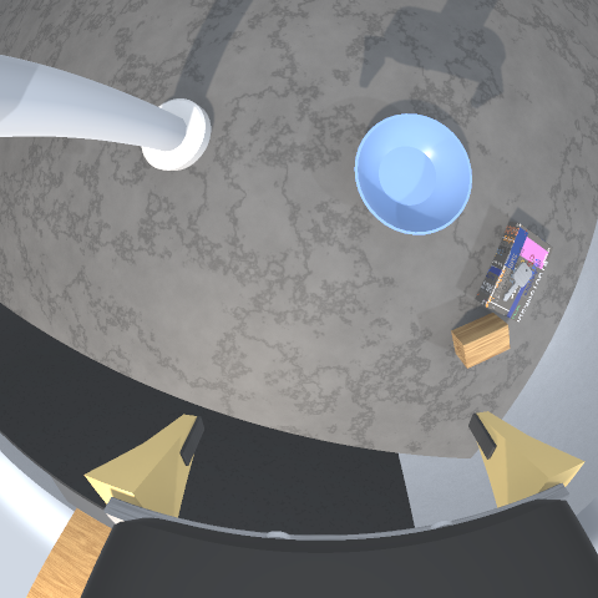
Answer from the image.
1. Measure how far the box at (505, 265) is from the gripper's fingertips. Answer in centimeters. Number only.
30.7
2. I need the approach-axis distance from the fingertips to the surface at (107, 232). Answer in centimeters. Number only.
25.5
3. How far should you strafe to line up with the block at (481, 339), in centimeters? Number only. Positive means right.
19.4
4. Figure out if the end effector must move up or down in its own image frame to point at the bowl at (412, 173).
up
